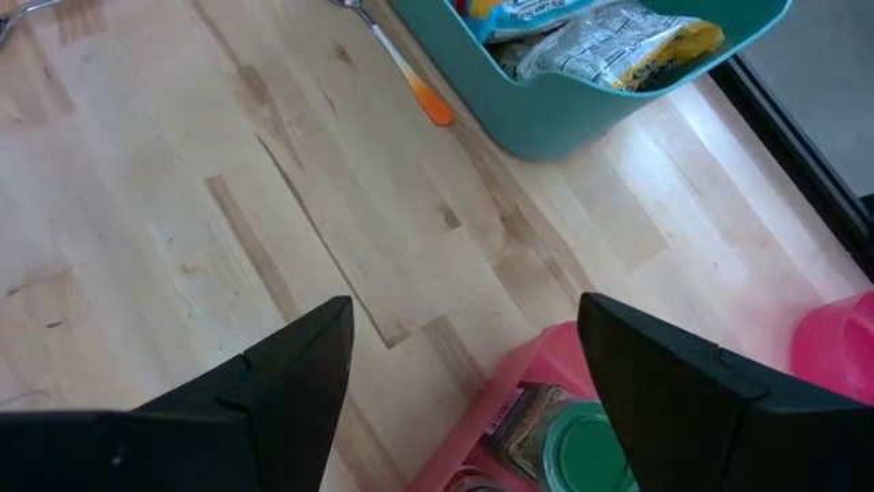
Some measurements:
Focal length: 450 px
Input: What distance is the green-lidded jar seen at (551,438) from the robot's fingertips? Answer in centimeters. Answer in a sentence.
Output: The green-lidded jar seen at (551,438) sits 9.5 centimeters from the gripper's fingertips.
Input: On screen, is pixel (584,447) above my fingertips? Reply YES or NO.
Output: NO.
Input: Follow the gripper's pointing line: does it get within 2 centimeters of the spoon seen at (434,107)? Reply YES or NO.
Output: NO
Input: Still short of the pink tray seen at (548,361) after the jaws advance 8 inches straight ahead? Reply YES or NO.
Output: NO
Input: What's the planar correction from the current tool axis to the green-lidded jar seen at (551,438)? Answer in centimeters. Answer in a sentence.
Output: The sideways and vertical offset from the gripper's axis to the green-lidded jar seen at (551,438) is 3.5 centimeters right and 7.8 centimeters down.
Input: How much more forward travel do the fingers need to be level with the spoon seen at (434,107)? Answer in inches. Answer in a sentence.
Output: The forward distance from the fingertips along the gripper's pointing direction to the spoon seen at (434,107) is 9.7 inches.
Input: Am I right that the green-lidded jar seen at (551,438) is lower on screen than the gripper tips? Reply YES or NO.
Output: YES.
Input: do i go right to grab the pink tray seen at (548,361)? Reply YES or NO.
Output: YES
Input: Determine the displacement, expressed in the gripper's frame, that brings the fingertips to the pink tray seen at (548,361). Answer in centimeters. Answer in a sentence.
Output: In the end effector's own frame, reaching the pink tray seen at (548,361) takes a move of 5.4 centimeters right, 9.7 centimeters down and 11.9 centimeters forward.
